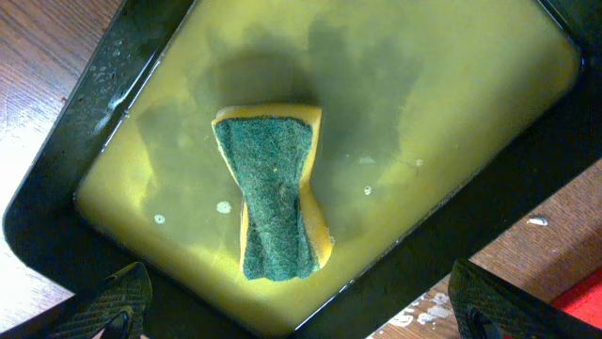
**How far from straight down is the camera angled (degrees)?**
19

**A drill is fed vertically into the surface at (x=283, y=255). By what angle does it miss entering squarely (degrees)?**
10

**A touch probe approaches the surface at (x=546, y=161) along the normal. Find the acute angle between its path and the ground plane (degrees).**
7

